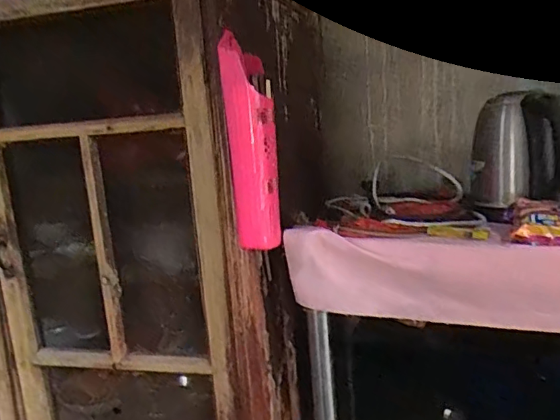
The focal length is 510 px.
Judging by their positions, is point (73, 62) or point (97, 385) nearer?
point (73, 62)

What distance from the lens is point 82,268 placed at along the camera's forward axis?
121.0 centimetres

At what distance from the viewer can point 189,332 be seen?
1.160 metres

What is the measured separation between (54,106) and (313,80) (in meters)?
0.514

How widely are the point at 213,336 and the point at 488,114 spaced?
571 millimetres

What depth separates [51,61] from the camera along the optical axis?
2.944ft

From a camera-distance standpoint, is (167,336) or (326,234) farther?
(167,336)

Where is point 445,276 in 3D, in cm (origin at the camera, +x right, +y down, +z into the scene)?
(21.7, 8.8, 67.1)

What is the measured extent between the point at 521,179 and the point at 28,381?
918mm

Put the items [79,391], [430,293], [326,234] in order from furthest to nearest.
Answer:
[79,391] → [326,234] → [430,293]

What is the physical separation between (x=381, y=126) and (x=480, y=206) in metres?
0.367

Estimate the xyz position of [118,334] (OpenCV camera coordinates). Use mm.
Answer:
(-269, 207, 852)

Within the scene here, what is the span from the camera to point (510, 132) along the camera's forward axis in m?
0.816

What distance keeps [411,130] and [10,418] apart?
0.985 metres

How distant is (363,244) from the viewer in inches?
28.92

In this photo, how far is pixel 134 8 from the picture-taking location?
95.7 centimetres

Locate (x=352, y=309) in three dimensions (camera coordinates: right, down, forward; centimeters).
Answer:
(10.6, 14.3, 73.8)

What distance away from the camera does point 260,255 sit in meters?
0.797

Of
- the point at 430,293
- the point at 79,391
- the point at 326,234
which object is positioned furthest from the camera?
the point at 79,391

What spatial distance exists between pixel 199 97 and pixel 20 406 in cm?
66.3

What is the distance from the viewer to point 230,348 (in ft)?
2.630

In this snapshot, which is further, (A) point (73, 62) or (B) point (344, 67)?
(B) point (344, 67)

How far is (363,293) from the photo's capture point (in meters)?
0.724
